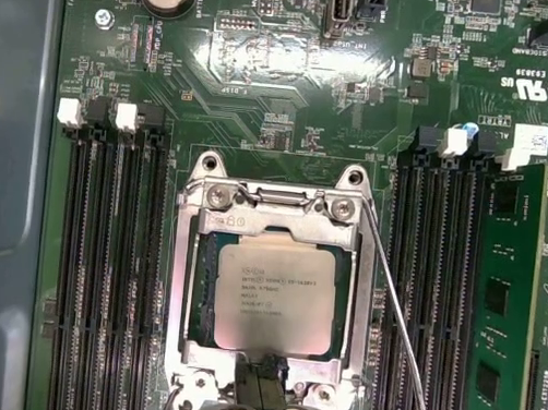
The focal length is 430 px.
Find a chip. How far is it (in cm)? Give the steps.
Pixel: (274, 292)
Edge pixels: (216, 289), (334, 300)
Size in the image = √((334 − 216)² + (300 − 289)²) = 119 px
Actual size ≈ 4.4 cm
Depth = focal length × actual size / size in the image = 430 × 4.4 / 119 = 15.9 cm
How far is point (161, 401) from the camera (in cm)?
16.9
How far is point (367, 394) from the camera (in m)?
0.167
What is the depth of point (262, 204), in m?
0.162
